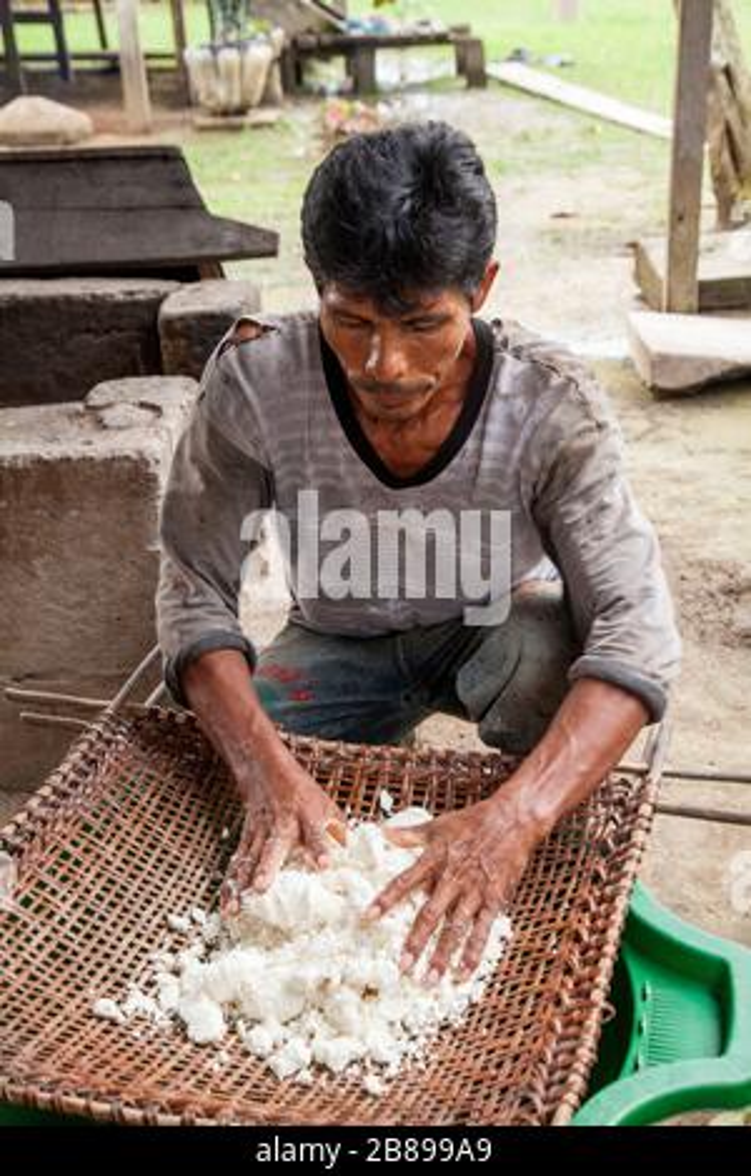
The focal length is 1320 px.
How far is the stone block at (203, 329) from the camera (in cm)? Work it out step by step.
Edge pixels: (249, 282), (165, 375)
Actual size ≈ 28.2 cm
Size in the image = √((249 − 165)² + (375 − 282)²) = 125 px
Distance from the camera = focal length × actual size ÷ size in the image = 1320 × 28.2 ÷ 125 = 297.8 cm
